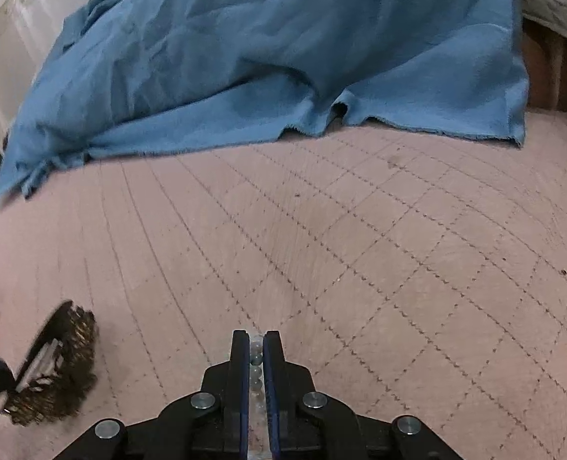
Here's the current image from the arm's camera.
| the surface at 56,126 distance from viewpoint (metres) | 0.416 |
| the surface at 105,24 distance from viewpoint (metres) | 0.414 |
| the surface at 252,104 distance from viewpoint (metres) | 0.363 |
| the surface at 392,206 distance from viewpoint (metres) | 0.216 |
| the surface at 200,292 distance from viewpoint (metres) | 0.196 |
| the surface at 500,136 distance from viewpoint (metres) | 0.247 |
